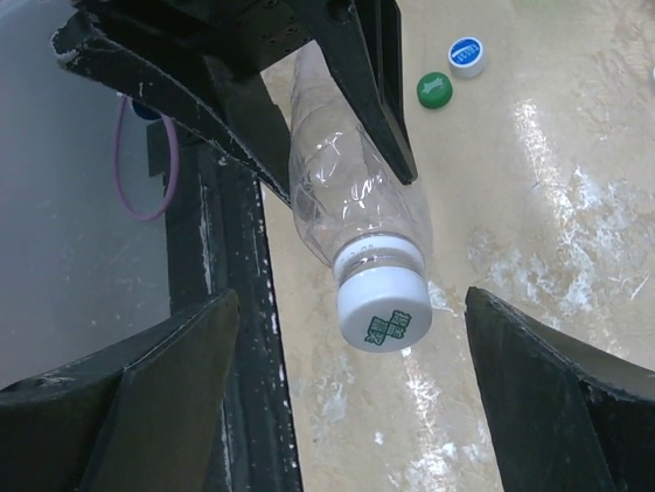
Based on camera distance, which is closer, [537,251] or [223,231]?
[537,251]

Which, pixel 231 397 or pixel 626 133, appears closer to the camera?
pixel 626 133

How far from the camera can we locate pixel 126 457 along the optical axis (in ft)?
0.264

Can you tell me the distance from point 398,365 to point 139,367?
293mm

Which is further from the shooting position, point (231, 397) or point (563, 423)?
point (231, 397)

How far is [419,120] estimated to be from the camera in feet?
1.301

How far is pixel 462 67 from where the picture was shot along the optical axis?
37.6cm

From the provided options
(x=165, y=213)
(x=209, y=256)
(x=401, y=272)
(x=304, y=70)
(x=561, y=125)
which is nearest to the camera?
(x=401, y=272)

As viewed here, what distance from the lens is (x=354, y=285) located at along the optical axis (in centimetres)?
14.1

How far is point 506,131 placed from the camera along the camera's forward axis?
0.362 m

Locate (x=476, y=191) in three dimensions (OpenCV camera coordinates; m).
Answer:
(0.120, -0.044, 0.361)

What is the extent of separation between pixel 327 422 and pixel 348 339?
251mm

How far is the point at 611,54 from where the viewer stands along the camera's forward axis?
1.118ft

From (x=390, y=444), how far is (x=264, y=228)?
218mm

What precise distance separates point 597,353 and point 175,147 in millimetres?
470

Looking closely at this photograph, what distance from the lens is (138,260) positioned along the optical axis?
48.5cm

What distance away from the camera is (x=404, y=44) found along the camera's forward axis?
421 millimetres

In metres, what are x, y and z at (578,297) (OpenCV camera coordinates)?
(0.178, 0.036, 0.314)

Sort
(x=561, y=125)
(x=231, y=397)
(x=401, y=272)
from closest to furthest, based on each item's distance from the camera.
(x=401, y=272) → (x=561, y=125) → (x=231, y=397)

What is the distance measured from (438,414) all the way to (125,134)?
45.1 cm

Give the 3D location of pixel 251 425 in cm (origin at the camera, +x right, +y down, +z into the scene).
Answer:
(-6.4, 15.2, 39.2)

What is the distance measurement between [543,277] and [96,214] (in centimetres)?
46.7

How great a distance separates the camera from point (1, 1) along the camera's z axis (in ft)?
2.382
